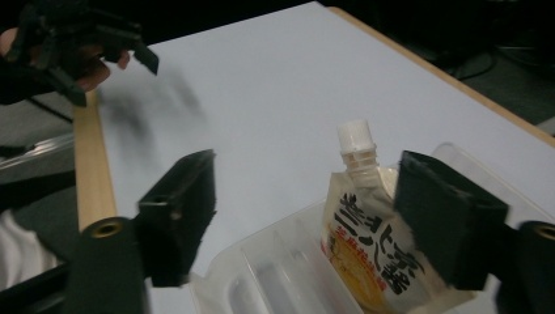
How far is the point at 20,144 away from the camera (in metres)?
1.339

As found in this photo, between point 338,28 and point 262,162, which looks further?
point 338,28

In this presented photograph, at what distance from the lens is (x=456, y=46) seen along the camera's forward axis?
4.865 ft

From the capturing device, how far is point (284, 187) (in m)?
0.327

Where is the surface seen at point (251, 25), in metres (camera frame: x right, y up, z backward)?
(-0.051, 0.277, -0.592)

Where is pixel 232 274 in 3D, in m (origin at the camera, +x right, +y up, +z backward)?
(-0.039, -0.104, -0.254)

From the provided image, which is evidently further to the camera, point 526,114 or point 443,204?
point 526,114

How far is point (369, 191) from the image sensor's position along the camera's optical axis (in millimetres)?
148

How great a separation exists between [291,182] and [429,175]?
0.252 meters

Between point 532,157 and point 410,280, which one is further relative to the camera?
point 532,157

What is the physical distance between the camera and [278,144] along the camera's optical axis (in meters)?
0.373

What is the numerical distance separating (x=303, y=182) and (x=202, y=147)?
144mm

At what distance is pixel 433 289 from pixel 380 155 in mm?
230

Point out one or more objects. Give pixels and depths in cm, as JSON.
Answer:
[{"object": "upright pouch", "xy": [365, 241], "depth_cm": 17.3}]

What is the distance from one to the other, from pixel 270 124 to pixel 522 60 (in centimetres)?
186.4

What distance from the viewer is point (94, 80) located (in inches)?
14.37

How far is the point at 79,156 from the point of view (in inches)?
15.95

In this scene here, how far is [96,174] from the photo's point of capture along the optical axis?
380 millimetres
